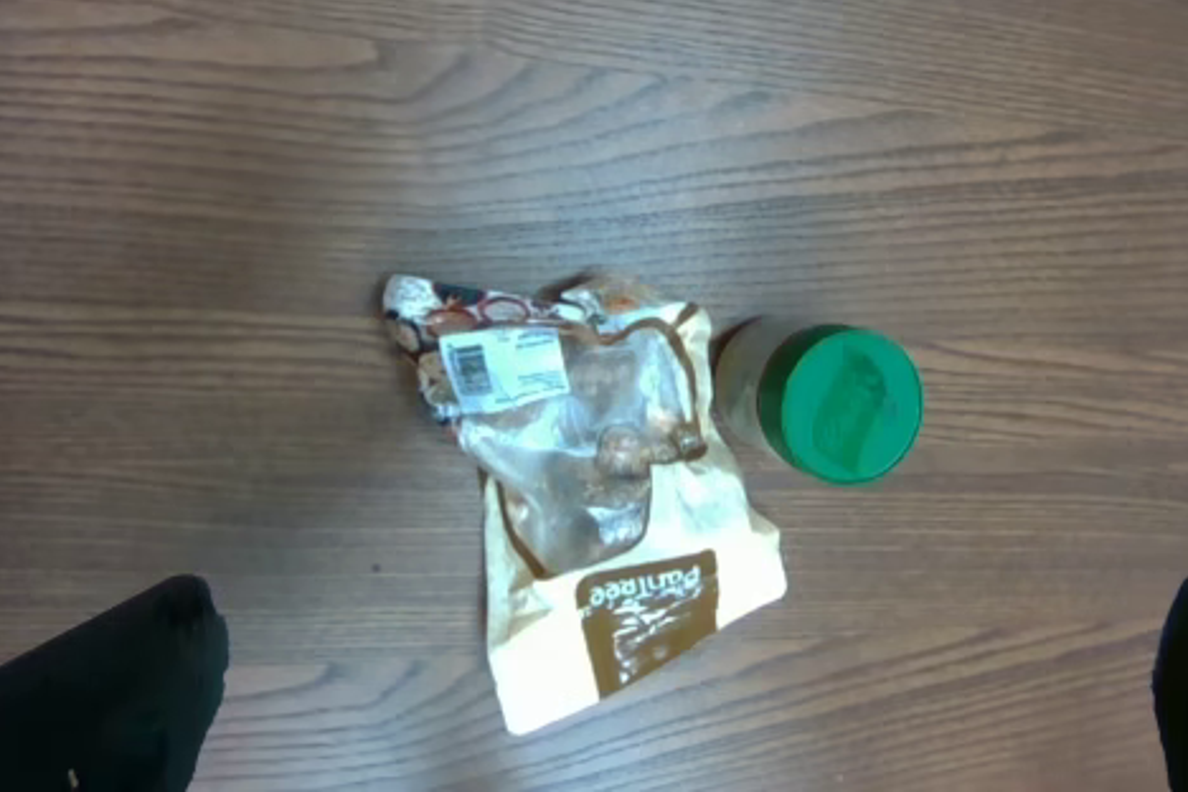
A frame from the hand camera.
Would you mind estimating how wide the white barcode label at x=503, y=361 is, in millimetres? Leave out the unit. 36
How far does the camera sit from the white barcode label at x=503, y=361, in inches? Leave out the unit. 13.6
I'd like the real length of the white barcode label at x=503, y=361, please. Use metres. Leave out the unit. 0.050
